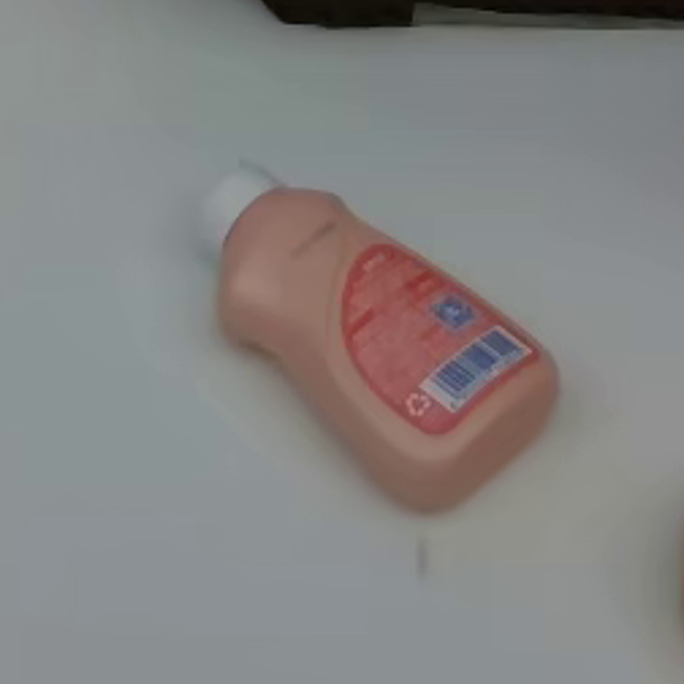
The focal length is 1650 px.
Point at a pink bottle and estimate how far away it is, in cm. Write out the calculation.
Pixel: (432, 386)
Edge pixels: (302, 388), (424, 264)
Size in the image = √((424 - 302)² + (388 - 264)²) = 174 px
Physical size ≈ 4.6 cm
Distance = focal length × physical size / size in the image = 1650 × 4.6 / 174 = 43.6 cm
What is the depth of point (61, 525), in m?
0.421
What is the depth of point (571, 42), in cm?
52.7
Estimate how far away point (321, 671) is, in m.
0.396
